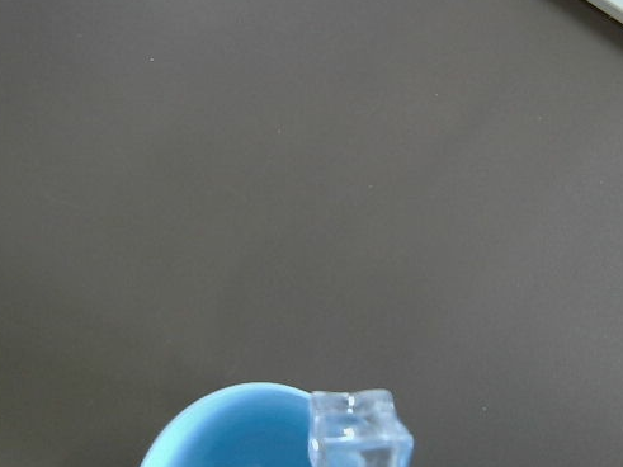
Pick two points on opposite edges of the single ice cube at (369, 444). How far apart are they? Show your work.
Real span ≈ 2.5 cm
Edge pixels: (308, 444), (413, 444)
Apparent span = 413 - 308 = 105 px
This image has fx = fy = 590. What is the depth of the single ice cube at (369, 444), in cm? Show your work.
Depth = focal length * real span / apparent span = 590 * 2.5 / 105 = 14.0 cm
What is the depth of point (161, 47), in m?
0.33
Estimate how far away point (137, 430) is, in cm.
25.7
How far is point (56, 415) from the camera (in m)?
0.26
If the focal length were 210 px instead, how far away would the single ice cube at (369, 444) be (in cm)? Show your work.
Depth = focal length * real span / apparent span = 210 * 2.5 / 105 = 5.0 cm
